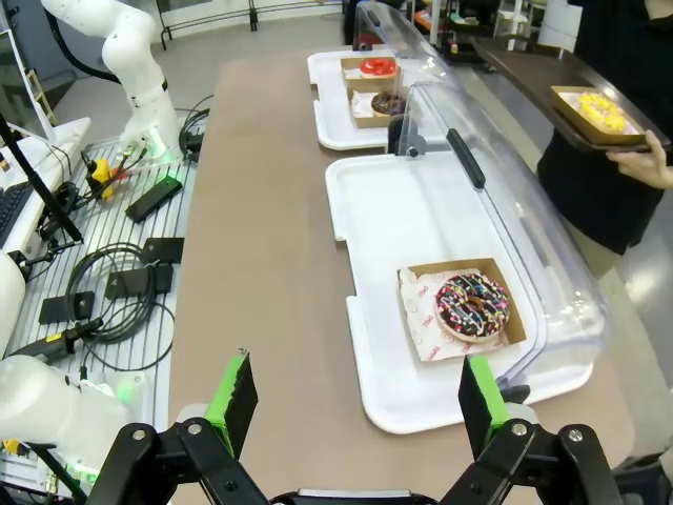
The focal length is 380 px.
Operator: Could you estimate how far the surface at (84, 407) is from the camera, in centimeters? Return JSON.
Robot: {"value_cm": 42.2}
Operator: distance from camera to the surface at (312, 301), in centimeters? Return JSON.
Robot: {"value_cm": 51.1}
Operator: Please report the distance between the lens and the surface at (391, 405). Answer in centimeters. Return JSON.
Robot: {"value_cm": 40.9}
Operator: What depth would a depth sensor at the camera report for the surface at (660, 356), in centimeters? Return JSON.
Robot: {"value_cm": 128.0}
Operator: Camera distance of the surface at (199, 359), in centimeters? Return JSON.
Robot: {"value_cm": 46.3}
